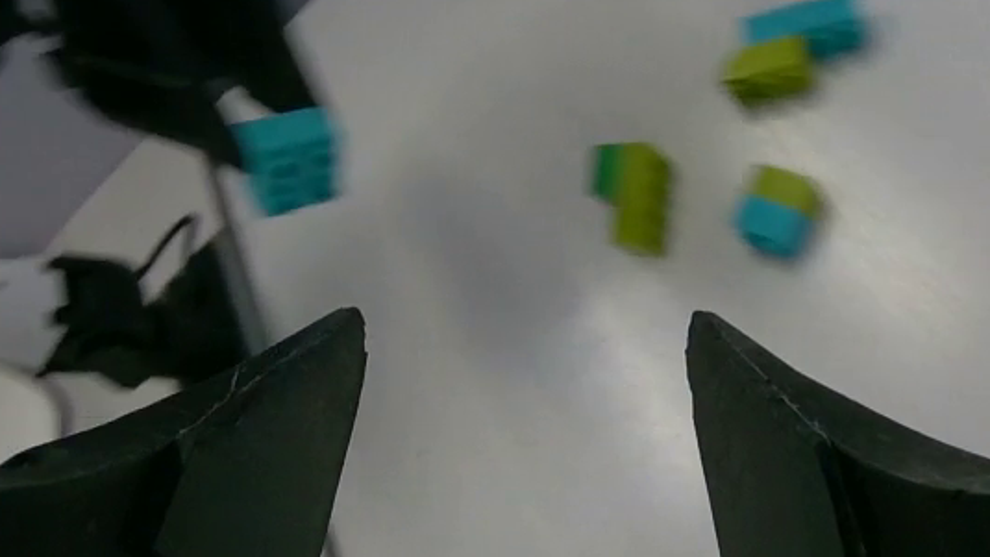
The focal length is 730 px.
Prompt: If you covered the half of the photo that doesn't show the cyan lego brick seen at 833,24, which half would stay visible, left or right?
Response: Right

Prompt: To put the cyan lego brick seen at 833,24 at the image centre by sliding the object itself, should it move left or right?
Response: Left

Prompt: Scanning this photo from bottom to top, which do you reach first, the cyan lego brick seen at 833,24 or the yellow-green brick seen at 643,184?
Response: The yellow-green brick

